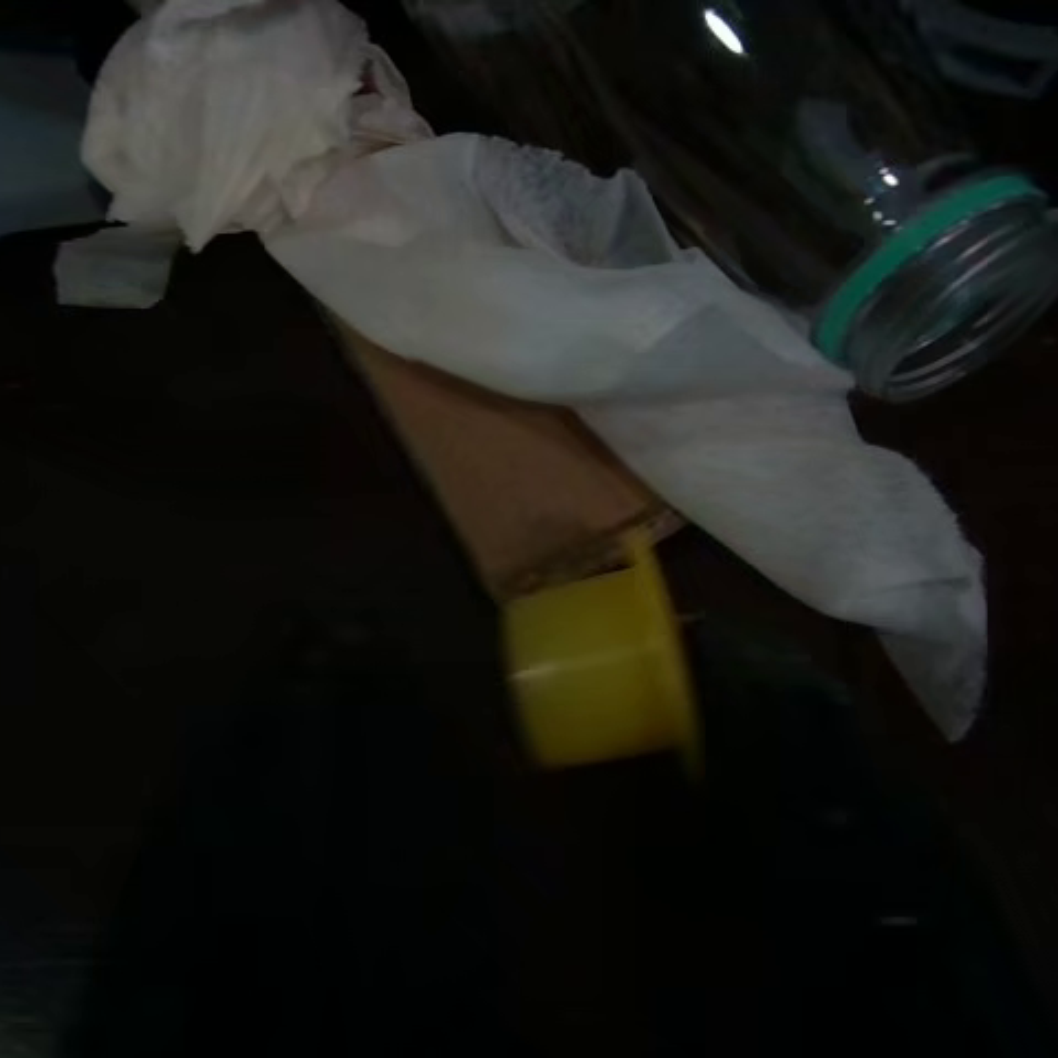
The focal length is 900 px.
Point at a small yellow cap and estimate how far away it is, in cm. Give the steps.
Location: (600, 664)
Edges: (511, 686), (681, 648)
Apparent size = √((681 - 511)² + (686 - 648)²) = 174 px
Physical size ≈ 1.8 cm
Distance from the camera = focal length × physical size / apparent size = 900 × 1.8 / 174 = 9.3 cm
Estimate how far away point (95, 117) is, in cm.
16.9
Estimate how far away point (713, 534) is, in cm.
13.8
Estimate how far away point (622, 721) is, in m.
0.092
